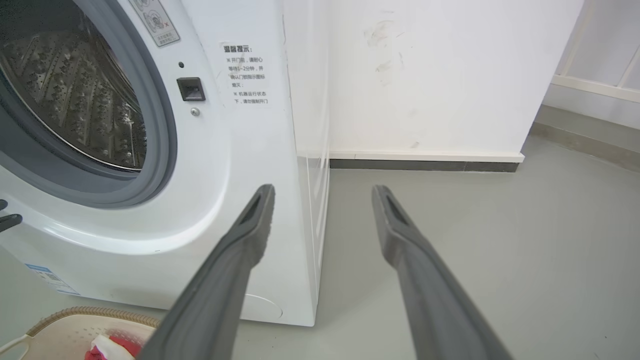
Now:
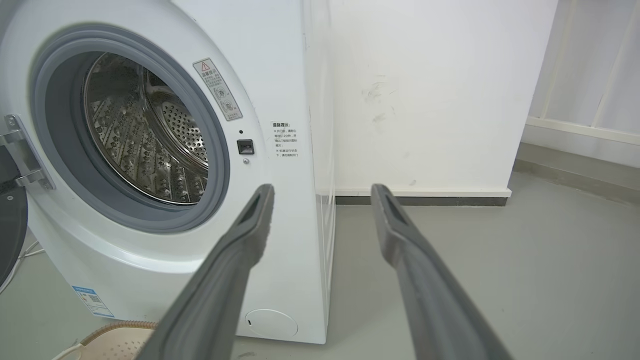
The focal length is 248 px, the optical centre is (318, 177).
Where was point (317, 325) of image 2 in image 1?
[304, 308]
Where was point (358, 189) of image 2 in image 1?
[355, 152]
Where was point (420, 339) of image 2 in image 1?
on the gripper
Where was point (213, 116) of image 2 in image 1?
[137, 40]
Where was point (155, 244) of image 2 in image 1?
[104, 220]
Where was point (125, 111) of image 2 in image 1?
[68, 54]
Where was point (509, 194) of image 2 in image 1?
[521, 159]
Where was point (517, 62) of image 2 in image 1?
[554, 0]
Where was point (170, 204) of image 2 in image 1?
[122, 170]
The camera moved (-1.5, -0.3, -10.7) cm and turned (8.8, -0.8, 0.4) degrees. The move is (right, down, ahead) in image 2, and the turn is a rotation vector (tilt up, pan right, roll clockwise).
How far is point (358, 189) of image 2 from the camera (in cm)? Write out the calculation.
Same point in image 1: (355, 152)
Lens distortion: small
Corrected for the turn = (355, 152) rotated by (-8.8, 0.8, -0.4) degrees = (358, 190)
Shift in y = 190 - 189 = 1 px, too small to triangulate
Depth ≈ 105.2 cm
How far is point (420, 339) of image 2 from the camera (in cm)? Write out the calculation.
Same point in image 1: it moves with the camera, so can't triangulate
Depth ≈ 6.5 cm
